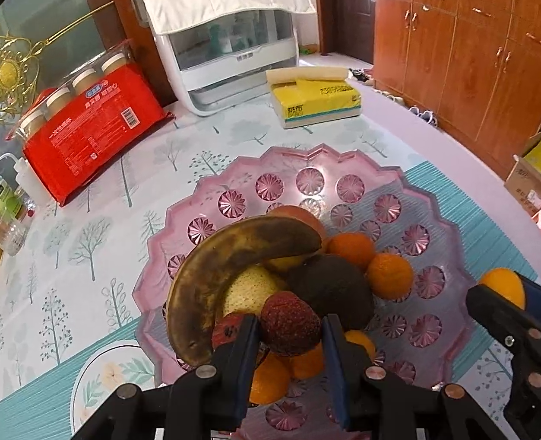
Tell me the distance between the white covered appliance at (231, 49) and the dark avocado at (330, 287). Report lengths in cm. Leave out the unit.
Answer:
44.9
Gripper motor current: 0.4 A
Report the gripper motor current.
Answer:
0.4 A
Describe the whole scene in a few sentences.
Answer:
A pink bowl with a flower-like pattern sits on a tablecloth printed with trees, holding a browned banana, small orange fruits and other produce. Black gripper fingers hold a dark red, round item above it. Behind the bowl are a red package, a yellow packet, a white appliance and wooden cabinets.
In this image, is the yellow tissue pack at (315, 100) over 28 cm away from the camera?
Answer:
Yes
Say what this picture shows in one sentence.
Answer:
A robot gripper holds a dark red, round object over a pink bowl of fruit on a table.
Say whether the dark avocado at (330, 287) sits closer to the lens than the tabletop at (85, 239) does.
Answer:
Yes
Depth-wise, the white covered appliance at (231, 49) or the spot at (470, 110): which comes first?
Answer:
white covered appliance at (231, 49)
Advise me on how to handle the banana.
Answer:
Lift it gently with a light grip, as its browned skin suggests it is soft and easily bruised.
